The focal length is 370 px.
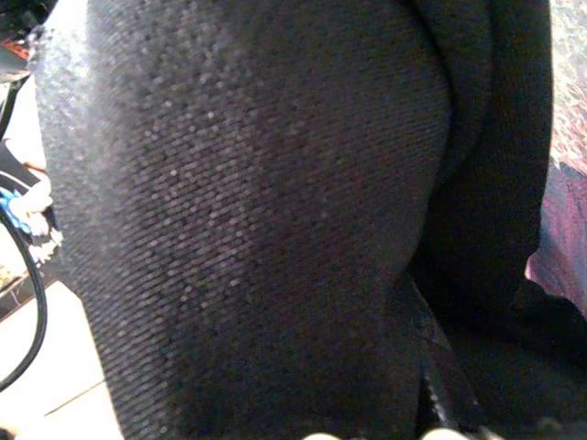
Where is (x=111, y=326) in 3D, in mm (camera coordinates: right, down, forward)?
(-31, 19, 64)

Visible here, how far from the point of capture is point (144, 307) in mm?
62

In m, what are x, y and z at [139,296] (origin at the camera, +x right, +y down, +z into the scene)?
(-0.026, 0.014, 0.062)

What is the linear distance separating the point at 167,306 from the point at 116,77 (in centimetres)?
4.2

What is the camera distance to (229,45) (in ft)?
0.211

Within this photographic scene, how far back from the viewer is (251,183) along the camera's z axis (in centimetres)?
6.1

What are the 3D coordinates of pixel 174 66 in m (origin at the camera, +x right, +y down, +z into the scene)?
(-0.021, -0.027, 0.066)

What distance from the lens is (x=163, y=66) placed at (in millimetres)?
66

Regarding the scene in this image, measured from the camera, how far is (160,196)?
6.1cm

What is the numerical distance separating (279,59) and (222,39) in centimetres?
1.0

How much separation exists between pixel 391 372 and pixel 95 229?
5.9cm

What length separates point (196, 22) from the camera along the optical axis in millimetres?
62

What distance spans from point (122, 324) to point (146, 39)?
1.90 inches

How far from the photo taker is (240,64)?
0.065 meters

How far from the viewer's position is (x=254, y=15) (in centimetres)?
6.3

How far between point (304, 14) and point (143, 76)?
31 millimetres

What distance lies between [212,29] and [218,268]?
0.130ft

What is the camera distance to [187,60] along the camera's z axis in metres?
0.066
